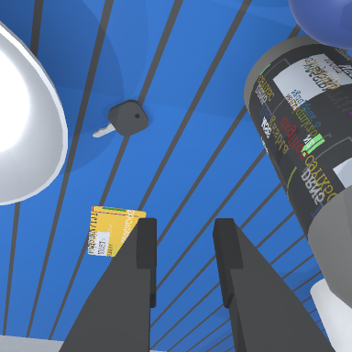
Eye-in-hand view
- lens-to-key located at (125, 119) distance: 22 centimetres
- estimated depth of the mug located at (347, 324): 37 centimetres
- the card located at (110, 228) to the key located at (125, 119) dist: 14 centimetres
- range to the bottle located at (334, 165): 12 centimetres
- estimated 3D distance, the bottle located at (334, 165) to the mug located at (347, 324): 34 centimetres
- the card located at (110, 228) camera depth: 31 centimetres
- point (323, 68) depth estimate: 16 centimetres
